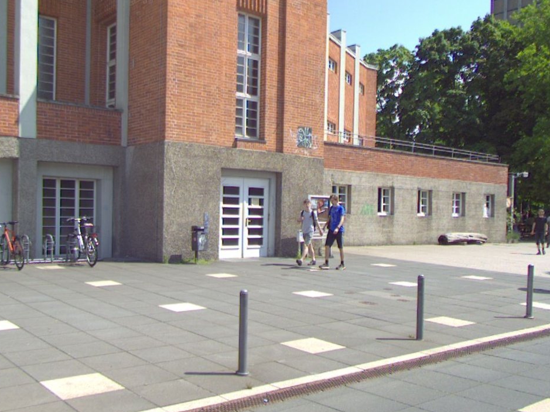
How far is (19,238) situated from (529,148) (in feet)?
117

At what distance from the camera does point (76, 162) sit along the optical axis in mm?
15835

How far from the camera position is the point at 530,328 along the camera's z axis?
8593mm

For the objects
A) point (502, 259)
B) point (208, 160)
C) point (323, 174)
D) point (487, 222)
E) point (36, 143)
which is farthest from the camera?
point (487, 222)

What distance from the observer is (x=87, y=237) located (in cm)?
1367

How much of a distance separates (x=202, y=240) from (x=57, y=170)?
4509mm

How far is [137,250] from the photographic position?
52.1 feet

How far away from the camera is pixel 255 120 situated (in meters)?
17.6

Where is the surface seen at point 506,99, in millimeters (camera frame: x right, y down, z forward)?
(17518, -7796, 46877)

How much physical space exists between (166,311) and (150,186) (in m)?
7.47

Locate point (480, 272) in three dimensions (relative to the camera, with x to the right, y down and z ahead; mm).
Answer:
(5239, 1661, 15662)

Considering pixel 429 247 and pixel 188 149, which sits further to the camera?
pixel 429 247

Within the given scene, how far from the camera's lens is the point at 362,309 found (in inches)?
371

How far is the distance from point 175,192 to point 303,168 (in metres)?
4.82

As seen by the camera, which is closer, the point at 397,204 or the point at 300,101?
the point at 300,101

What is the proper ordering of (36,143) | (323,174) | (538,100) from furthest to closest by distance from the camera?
(538,100) > (323,174) > (36,143)

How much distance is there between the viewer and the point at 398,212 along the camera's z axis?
26557 mm

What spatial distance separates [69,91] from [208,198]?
604cm

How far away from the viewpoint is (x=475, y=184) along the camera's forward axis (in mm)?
31050

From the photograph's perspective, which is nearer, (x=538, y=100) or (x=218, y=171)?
(x=218, y=171)

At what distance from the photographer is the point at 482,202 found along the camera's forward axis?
103 feet

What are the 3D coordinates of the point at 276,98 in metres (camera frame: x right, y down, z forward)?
(0.00, -3.14, 17.76)

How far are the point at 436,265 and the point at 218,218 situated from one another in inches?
247
